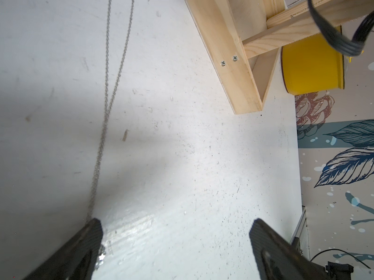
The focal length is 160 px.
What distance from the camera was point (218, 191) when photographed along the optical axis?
19.9 centimetres

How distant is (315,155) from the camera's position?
0.635m

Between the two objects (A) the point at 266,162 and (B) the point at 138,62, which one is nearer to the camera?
(B) the point at 138,62

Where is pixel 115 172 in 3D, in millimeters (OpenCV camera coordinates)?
(-49, 20, 104)

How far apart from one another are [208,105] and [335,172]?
2.159 feet

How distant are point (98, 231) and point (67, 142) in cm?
5.2

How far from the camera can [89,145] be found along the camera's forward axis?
92 mm

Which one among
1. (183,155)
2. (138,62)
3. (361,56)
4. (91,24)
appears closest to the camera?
(91,24)

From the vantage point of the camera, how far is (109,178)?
10.1 centimetres

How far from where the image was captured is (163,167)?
0.445 ft

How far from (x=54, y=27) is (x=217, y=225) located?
0.730ft

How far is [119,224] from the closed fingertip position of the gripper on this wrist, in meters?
0.040

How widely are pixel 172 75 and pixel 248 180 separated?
0.669 ft

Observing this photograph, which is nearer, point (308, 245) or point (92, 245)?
point (92, 245)

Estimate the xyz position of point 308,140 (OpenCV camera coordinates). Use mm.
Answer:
(465, 2, 648)

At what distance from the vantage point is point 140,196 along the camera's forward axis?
118 mm

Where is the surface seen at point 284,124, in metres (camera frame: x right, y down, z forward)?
(0.272, -0.042, 0.468)

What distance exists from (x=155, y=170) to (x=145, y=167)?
0.010 meters

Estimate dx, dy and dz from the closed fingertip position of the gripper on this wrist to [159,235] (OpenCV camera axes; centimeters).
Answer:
(-1.6, 2.4, 3.3)

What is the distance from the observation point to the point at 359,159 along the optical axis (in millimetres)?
555

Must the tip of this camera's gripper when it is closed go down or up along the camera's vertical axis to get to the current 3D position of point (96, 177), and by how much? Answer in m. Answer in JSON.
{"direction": "up", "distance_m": 0.027}

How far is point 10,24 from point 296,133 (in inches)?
28.38

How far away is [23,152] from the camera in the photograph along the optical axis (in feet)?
0.231

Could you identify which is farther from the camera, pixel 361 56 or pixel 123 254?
pixel 361 56

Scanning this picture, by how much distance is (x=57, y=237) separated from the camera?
0.261ft

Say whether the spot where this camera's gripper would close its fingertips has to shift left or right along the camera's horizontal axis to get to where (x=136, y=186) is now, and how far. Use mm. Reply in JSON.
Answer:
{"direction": "left", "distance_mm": 31}

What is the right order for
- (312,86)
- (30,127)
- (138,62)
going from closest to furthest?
(30,127) → (138,62) → (312,86)
